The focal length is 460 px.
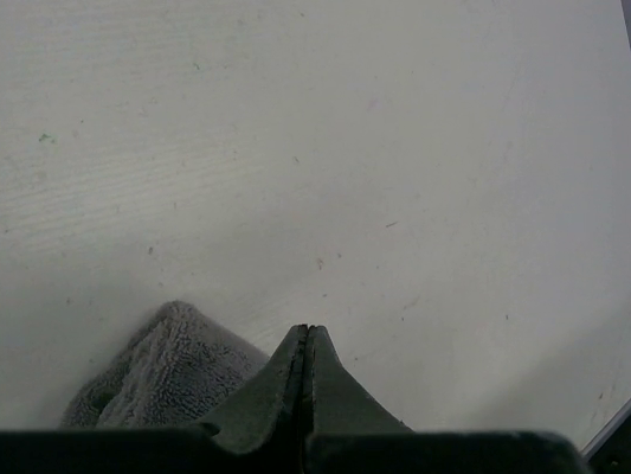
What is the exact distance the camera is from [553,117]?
42.3cm

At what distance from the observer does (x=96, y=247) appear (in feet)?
0.749

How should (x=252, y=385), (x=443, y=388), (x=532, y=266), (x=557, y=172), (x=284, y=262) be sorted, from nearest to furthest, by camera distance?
(x=252, y=385) → (x=284, y=262) → (x=443, y=388) → (x=532, y=266) → (x=557, y=172)

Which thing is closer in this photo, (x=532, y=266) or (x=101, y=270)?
(x=101, y=270)

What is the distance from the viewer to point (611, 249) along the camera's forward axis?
46.2 cm

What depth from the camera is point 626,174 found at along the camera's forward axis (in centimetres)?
48.5

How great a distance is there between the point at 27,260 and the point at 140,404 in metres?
0.087

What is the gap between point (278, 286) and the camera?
0.275m

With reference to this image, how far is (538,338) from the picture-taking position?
394 millimetres

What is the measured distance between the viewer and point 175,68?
9.96 inches

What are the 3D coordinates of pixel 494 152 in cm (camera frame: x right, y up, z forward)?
(14.8, 7.0, 37.8)

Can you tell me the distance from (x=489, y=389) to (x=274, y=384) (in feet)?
1.044

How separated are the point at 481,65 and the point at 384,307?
0.715 ft

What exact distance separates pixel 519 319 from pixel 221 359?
282 mm

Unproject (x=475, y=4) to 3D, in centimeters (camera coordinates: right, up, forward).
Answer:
(13.1, 19.0, 37.7)

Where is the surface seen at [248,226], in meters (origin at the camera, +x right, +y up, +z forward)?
(-0.038, 0.006, 0.268)

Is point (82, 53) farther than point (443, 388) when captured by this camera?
No

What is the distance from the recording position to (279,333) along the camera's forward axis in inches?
10.76

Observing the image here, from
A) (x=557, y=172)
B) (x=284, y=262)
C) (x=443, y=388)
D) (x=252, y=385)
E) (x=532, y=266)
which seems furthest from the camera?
(x=557, y=172)

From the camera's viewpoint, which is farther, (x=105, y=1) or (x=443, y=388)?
(x=443, y=388)

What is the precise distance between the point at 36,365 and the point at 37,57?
142 millimetres

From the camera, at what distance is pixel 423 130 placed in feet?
1.113

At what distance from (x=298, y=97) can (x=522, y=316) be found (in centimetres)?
26.1
